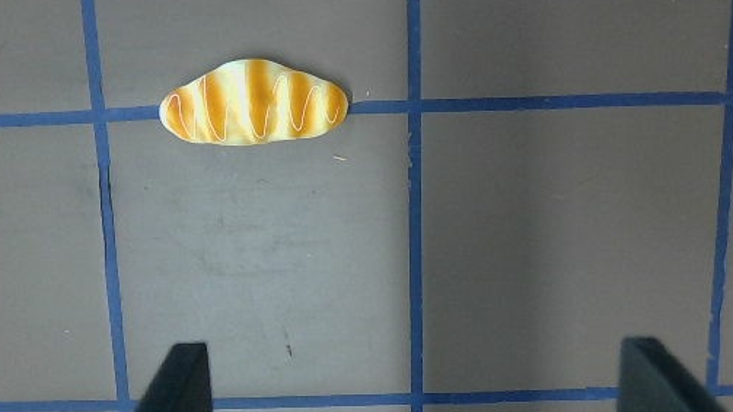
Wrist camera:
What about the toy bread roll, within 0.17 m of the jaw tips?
no

